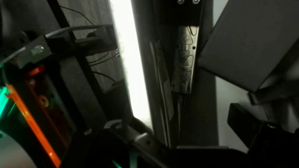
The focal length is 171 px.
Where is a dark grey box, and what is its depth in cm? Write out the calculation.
Position in the image: (247, 44)
Edges: (218, 18), (286, 53)
Apparent size = √((286 − 218)² + (53 − 18)²) = 76 px
Real size ≈ 4.5 cm
Distance = focal length × real size ÷ apparent size = 171 × 4.5 ÷ 76 = 10.1 cm
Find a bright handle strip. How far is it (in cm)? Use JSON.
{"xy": [133, 60], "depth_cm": 11.7}
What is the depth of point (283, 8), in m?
0.098
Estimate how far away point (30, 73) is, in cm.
20.7
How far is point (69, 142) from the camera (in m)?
0.235
